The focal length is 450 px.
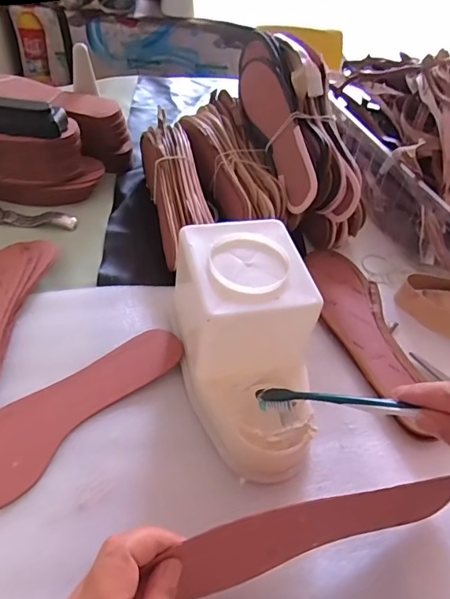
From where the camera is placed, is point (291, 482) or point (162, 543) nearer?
point (162, 543)

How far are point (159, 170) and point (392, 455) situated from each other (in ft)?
1.307

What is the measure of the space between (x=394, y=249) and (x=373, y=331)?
0.539 ft

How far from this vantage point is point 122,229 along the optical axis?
1.840 feet

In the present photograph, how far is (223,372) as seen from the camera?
0.352 meters

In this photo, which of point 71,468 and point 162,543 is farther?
point 71,468

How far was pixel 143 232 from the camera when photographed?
1.852 feet

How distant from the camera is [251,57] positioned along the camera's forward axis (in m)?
0.614

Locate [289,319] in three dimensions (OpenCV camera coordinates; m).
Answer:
(0.050, 0.016, 0.355)

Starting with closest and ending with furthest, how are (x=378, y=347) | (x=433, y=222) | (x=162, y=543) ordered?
1. (x=162, y=543)
2. (x=378, y=347)
3. (x=433, y=222)

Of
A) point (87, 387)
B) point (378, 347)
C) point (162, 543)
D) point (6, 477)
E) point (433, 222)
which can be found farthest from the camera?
point (433, 222)

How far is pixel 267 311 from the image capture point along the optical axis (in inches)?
13.69

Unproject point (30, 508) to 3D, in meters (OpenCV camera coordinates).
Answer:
(-0.144, 0.154, 0.334)

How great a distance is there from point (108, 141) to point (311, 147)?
27.1 centimetres

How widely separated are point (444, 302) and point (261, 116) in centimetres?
32.0

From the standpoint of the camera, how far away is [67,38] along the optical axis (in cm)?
98.7

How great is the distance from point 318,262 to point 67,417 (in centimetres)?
32.8

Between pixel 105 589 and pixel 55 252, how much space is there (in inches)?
14.02

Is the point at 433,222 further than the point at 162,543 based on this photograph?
Yes

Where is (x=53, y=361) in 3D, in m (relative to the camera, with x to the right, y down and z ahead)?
(-0.159, 0.057, 0.418)

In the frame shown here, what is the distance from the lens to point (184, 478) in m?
0.354

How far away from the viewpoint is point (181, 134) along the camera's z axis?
23.28 inches

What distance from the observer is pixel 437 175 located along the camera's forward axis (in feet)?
1.876
